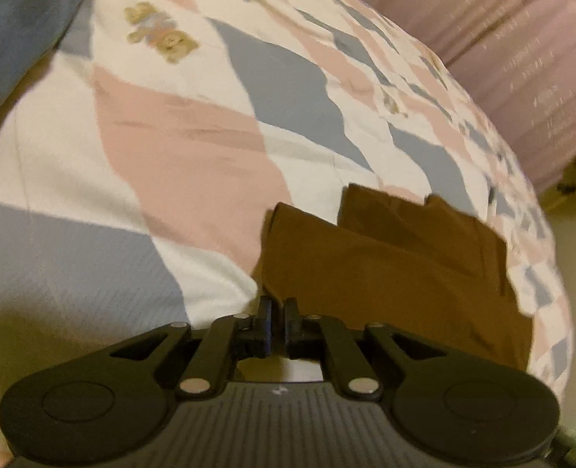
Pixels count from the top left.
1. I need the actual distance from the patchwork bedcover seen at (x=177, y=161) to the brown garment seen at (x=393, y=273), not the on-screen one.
about 17.0 centimeters
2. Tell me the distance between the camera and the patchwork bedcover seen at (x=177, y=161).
about 15.9 centimeters
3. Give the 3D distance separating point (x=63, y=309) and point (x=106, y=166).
about 7.9 centimeters
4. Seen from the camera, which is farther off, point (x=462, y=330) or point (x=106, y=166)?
point (x=462, y=330)
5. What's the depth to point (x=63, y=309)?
about 9.2 centimeters
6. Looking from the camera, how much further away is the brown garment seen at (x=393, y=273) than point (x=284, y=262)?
about 3.9 centimeters
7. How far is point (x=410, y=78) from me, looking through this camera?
about 52.4 centimeters
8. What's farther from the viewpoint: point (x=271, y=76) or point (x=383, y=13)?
point (x=383, y=13)
